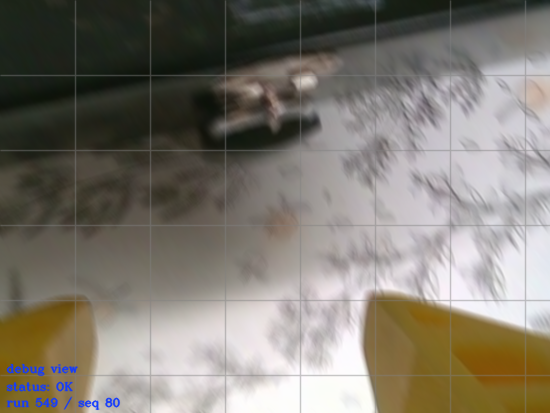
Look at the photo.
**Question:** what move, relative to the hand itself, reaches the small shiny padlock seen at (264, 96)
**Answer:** 7 mm right, 35 mm up and 26 mm forward to get there.

